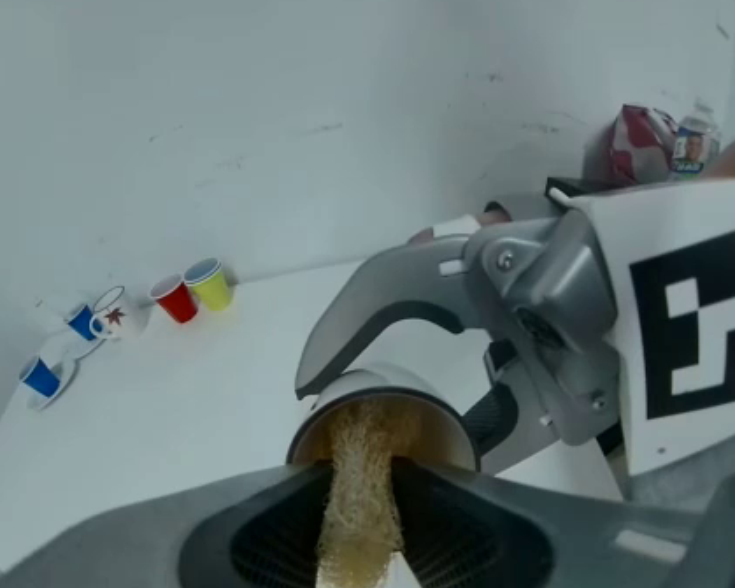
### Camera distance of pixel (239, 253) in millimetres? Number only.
498

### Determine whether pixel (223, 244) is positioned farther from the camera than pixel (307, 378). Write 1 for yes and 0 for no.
1

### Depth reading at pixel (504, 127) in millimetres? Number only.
409

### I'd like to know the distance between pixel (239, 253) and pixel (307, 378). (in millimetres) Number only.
457

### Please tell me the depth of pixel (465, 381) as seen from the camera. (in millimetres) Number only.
306

